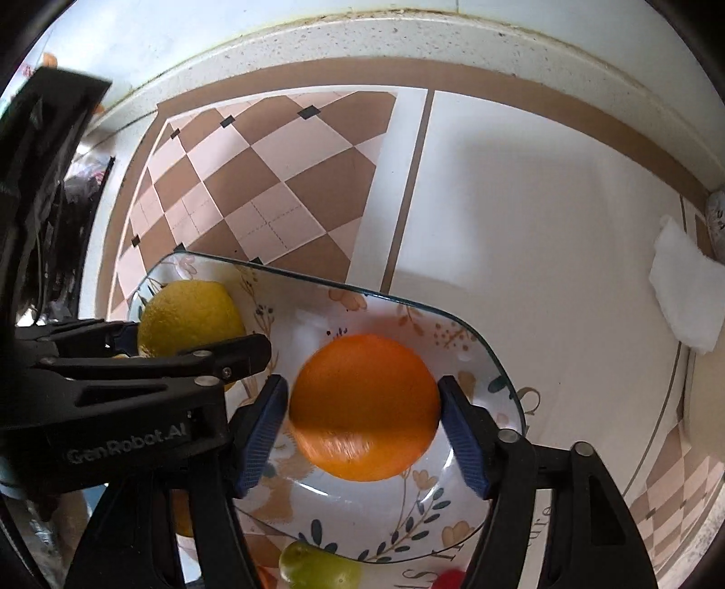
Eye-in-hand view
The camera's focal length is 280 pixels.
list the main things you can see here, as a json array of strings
["black robot gripper", "orange fruit", "yellow fruit", "green fruit", "floral plate", "white tissue", "checkered tablecloth"]

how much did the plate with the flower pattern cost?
can't tell the plate's price from the photo.

How far does the camera sit from the point at (363, 408) in inches? Answer in JSON.
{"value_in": 3.6}

What's the distance to pixel (250, 162) from the camera position in inches? Answer in JSON.
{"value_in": 6.8}

Depth reading at pixel (379, 100) in inches? Answer in JSON.
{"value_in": 5.9}

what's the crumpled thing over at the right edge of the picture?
a white tissue

Find which of pixel (394, 405) and pixel (566, 394) lies farther from the camera. Answer in JSON.
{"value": "pixel (566, 394)"}

